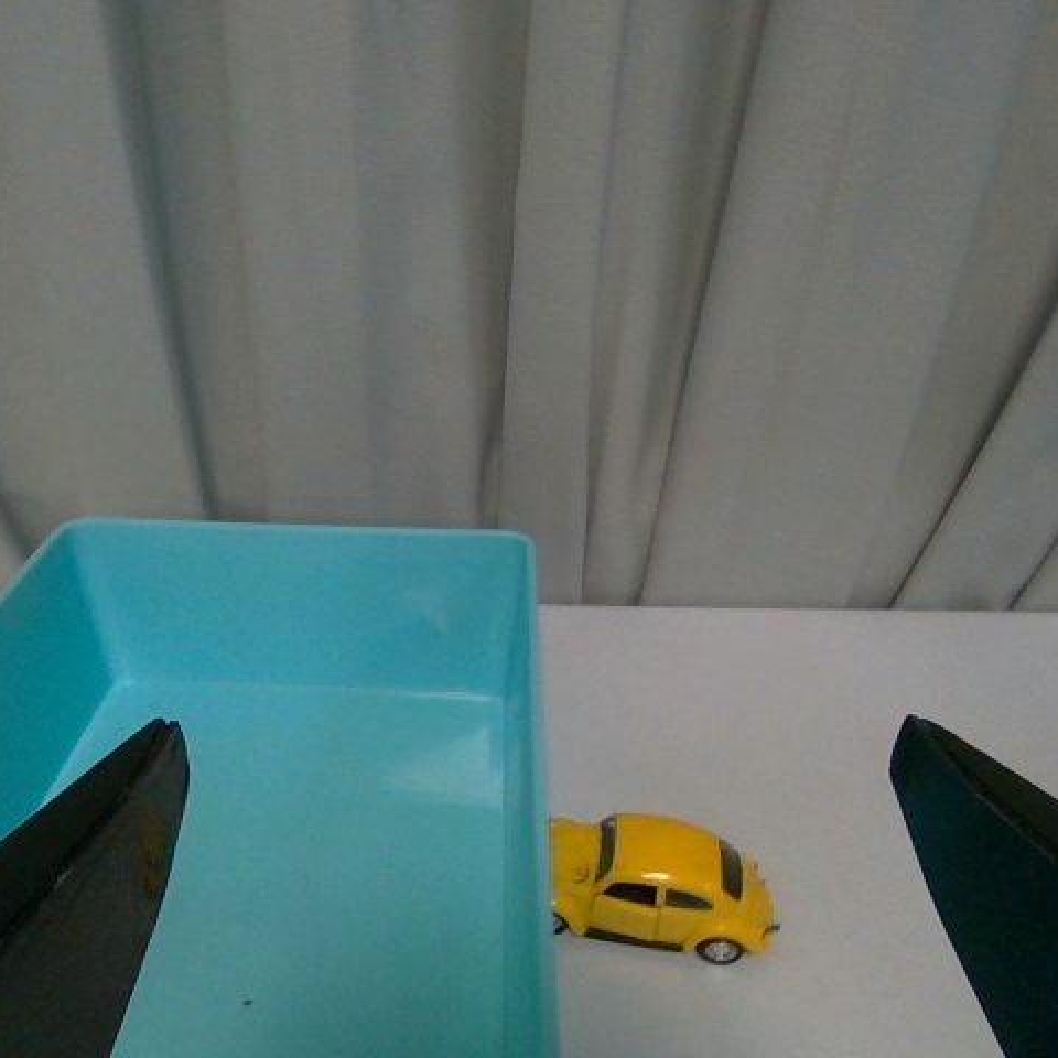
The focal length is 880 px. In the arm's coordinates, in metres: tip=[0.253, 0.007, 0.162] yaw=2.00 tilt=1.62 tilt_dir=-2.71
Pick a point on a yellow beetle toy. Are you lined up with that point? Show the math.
Yellow beetle toy: at (657, 884)
Going straight down, the gripper lands: below the picture
Offset right in the picture ≈ 0.077 m
Offset up in the picture ≈ 0.158 m
Picture right, in the arm's axes = (cos(yaw), sin(yaw)) = (cos(2.00), sin(2.00)) = (-0.416, 0.909)
Picture up, in the arm's axes = (-sin(yaw), cos(yaw)) = (-0.909, -0.416)
Move = offset right · picture right + offset up · picture up = 0.077 · (-0.416, 0.909) + 0.158 · (-0.909, -0.416) = (-0.176, 0.004) m
Goal = tip + move = (0.253, 0.007) + (-0.176, 0.004) = (0.077, 0.011) m
Length of the move = √((-0.176)² + 0.004²) = 0.176 m
Lined up (within 0.02 m)? 0.176 ≥ 0.02, so no
